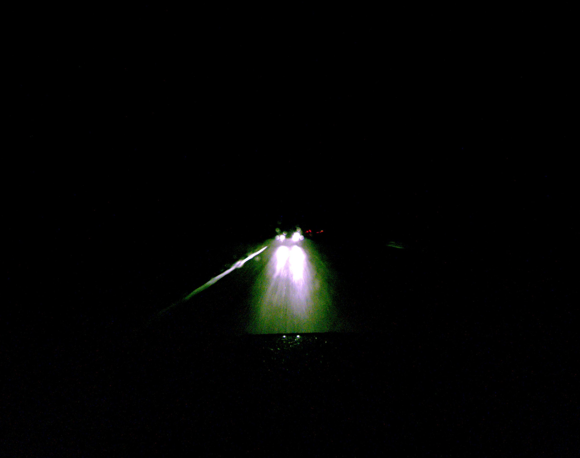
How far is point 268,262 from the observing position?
10.6 metres

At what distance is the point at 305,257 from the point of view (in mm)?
12261

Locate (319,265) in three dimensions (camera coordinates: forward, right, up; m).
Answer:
(9.32, 1.29, -1.58)

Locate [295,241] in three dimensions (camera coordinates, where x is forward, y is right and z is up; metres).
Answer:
(24.26, 0.56, -1.20)

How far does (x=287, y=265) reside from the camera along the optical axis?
9528 millimetres

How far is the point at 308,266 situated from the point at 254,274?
265cm

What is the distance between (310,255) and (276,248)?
6.30 metres

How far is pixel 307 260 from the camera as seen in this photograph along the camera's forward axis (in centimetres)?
1078

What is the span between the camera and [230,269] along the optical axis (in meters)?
8.51

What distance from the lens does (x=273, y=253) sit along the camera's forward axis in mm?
14671

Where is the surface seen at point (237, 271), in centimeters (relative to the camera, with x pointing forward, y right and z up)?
(868, -230, -171)

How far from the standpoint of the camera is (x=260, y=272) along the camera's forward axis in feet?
27.2

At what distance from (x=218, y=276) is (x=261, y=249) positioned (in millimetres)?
9443

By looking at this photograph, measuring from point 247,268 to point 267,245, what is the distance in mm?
11125

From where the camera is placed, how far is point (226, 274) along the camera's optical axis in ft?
25.1

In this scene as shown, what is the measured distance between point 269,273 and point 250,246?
10675 millimetres

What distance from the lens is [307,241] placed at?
27.7 metres
